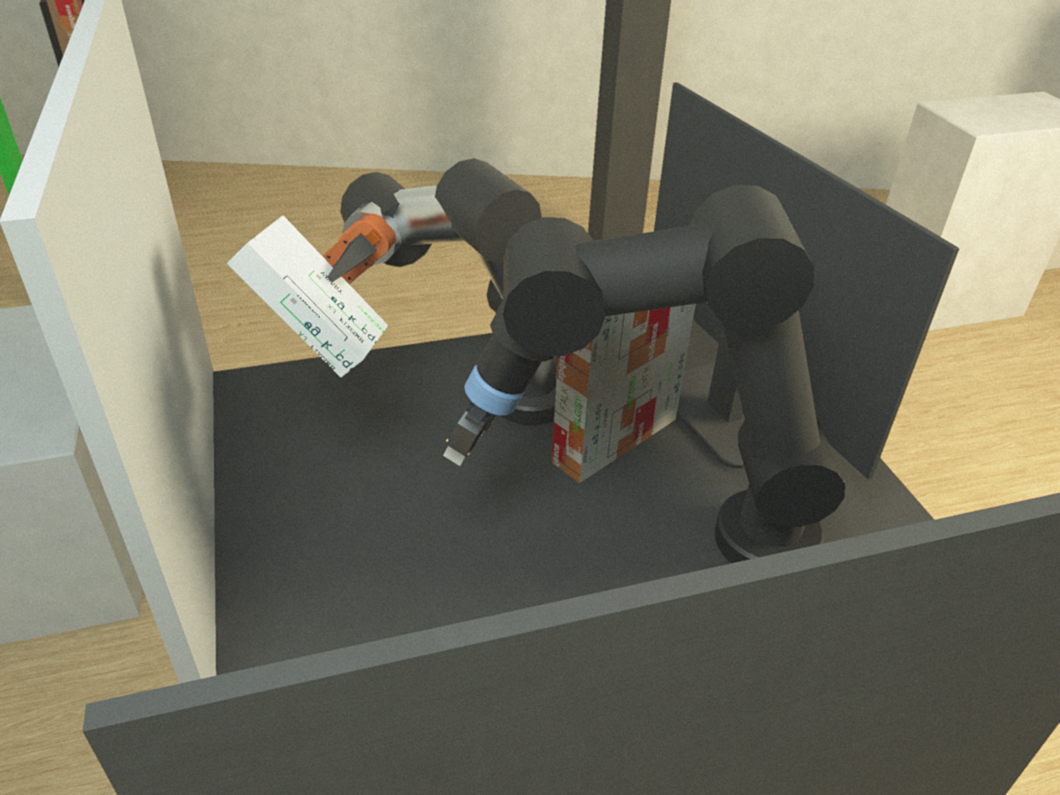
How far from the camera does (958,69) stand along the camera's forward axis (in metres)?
3.25

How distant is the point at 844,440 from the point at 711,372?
31.9 centimetres

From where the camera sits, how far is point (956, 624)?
79.4cm

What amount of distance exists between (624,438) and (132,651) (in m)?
1.16

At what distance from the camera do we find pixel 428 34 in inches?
127.07

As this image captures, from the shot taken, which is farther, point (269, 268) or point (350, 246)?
point (350, 246)

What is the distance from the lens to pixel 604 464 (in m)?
1.22

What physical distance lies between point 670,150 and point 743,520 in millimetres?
567

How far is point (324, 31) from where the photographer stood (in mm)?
3234

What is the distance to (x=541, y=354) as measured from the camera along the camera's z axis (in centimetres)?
88.9

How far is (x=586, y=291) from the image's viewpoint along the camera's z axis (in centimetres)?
84.2

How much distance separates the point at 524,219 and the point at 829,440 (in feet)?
1.60

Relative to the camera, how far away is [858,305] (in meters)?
1.03

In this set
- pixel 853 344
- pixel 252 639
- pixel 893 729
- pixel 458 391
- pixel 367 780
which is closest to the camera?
pixel 367 780

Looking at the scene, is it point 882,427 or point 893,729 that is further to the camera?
point 882,427

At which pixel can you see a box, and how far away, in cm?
(309, 296), 97.2 cm

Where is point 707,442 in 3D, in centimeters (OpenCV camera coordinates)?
(25.8, 6.5, 126.0)

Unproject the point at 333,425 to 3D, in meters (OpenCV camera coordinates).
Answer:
(-0.289, 0.041, 1.281)
